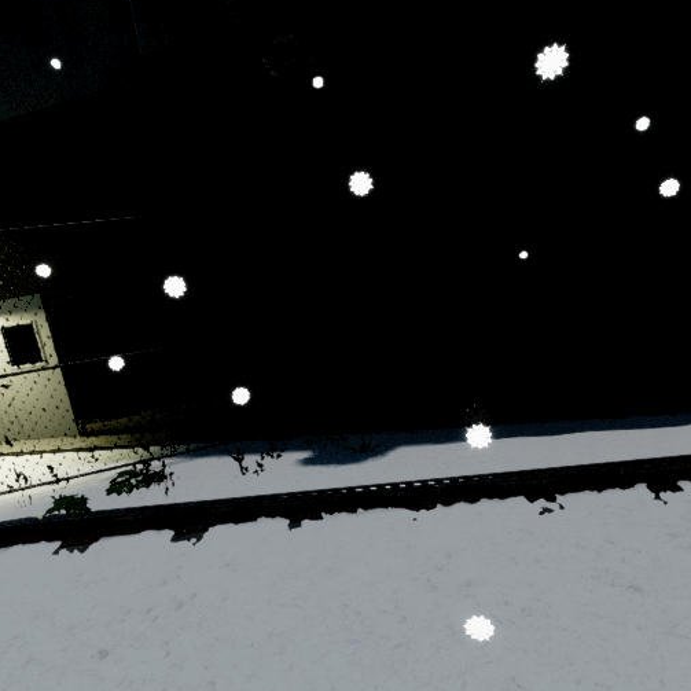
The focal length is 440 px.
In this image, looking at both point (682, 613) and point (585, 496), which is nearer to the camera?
point (682, 613)

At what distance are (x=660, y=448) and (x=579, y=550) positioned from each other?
1809 mm

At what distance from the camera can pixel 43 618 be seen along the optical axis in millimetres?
2553

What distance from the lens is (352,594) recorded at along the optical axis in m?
2.39

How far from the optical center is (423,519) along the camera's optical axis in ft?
10.0

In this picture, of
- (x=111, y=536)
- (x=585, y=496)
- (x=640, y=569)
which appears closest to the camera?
(x=640, y=569)

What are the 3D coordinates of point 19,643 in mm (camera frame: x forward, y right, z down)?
(2375, -1827, 1678)

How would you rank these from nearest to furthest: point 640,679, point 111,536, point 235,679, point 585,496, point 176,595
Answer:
point 640,679 → point 235,679 → point 176,595 → point 585,496 → point 111,536

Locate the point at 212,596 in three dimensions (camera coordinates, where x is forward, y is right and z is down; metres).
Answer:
(2.55, -0.80, 1.52)

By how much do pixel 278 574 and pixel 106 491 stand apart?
249 centimetres

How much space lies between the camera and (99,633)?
92.4 inches

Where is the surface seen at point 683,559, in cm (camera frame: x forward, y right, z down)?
(234, 188, 119)

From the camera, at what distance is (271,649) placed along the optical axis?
2.07 meters

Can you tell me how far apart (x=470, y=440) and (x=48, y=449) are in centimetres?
739

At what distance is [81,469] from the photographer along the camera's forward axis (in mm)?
6097

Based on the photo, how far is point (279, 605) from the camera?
2411mm

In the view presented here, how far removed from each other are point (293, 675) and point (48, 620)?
167 centimetres

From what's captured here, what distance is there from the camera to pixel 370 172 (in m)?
5.75

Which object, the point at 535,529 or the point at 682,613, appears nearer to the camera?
the point at 682,613

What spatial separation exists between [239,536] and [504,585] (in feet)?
6.15

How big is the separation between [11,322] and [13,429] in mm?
1996

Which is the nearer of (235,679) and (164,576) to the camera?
(235,679)

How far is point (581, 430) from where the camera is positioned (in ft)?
15.8
